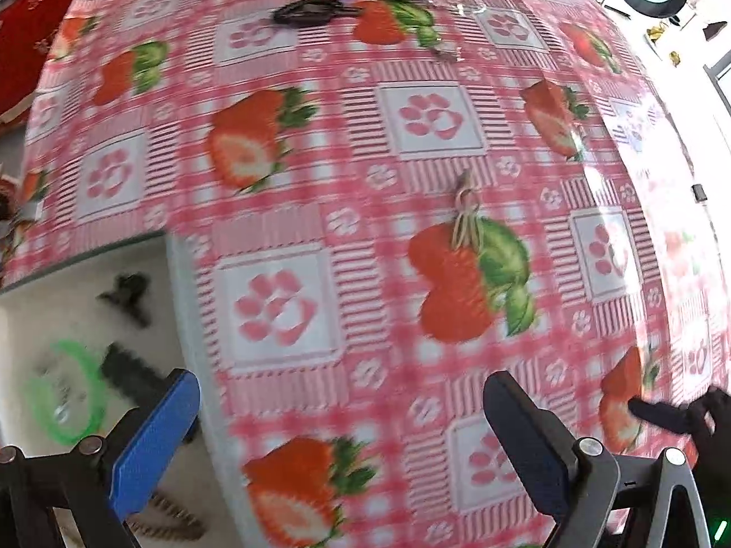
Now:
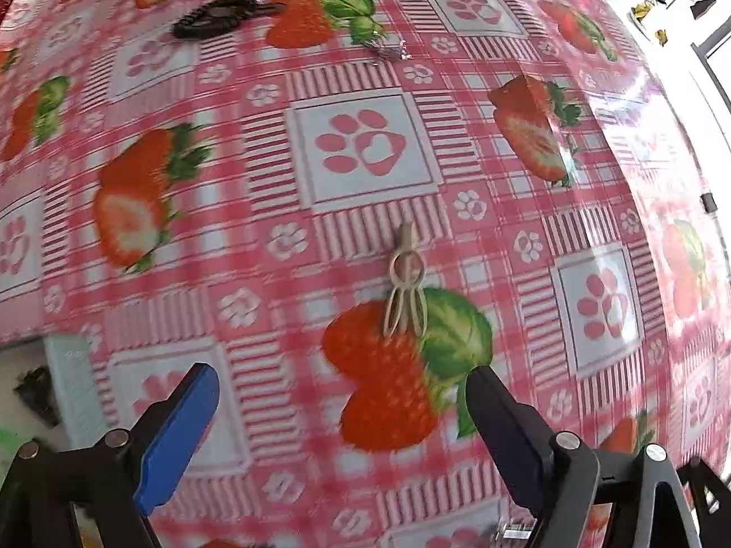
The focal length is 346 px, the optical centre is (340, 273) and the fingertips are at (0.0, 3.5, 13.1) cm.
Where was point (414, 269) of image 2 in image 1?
[472, 204]
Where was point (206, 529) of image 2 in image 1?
[289, 424]
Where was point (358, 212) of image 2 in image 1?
[432, 162]
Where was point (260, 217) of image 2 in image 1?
[360, 158]
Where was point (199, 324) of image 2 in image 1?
[309, 232]
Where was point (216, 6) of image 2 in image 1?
[309, 3]
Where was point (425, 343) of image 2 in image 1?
[482, 257]
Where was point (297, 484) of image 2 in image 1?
[382, 370]
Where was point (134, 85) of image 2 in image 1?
[240, 55]
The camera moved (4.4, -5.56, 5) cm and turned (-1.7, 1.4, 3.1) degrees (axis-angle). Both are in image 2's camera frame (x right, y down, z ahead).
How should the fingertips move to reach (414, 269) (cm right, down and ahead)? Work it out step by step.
Same point in image 1: (472, 204)
Lens distortion: too large to triangulate
Depth ≈ 16.7 cm
Right of the camera = (x − centre x) × depth / focal length = (414 − 340) × 16.7 / 346 = 3.6 cm
Down from the camera = (y − centre y) × depth / focal length = (269 − 273) × 16.7 / 346 = -0.2 cm
Offset = (right, down, depth) − fingertips = (3.6, -0.2, 16.7) − (0.0, 3.5, 13.1) = (3.6, -3.7, 3.6) cm
Between the fingers? no
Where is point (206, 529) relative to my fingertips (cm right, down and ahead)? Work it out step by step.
Same point in image 1: (289, 424)
Lens distortion: too large to triangulate
Depth ≈ 14.2 cm
Right of the camera ≈ -7.4 cm
Down from the camera ≈ 14.1 cm
Offset = (right, down, depth) − fingertips = (-7.4, 14.1, 14.2) − (0.0, 3.5, 13.1) = (-7.4, 10.6, 1.1) cm
Between the fingers? no
